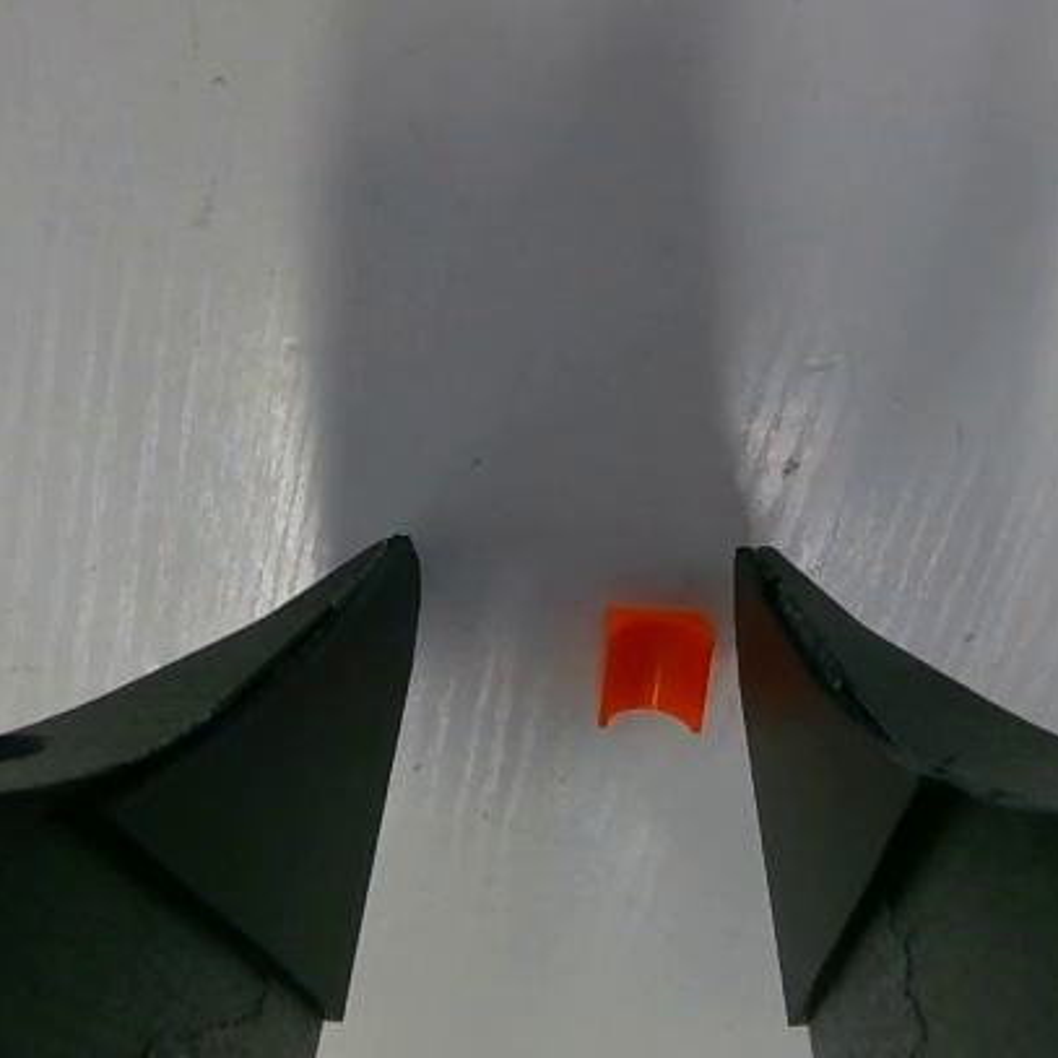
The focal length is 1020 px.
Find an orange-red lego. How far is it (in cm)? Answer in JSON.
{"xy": [658, 648], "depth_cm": 15.5}
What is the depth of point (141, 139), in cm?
13.3
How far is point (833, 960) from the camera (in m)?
0.087
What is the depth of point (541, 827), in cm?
16.5
